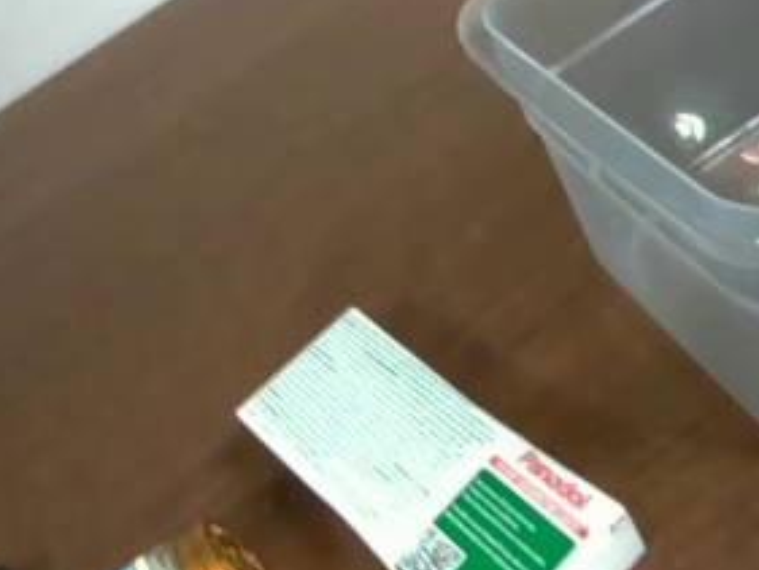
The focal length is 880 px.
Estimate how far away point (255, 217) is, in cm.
38.8
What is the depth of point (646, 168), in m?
0.193
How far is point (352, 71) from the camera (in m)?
0.436
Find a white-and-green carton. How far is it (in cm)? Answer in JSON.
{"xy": [503, 538], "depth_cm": 21.3}
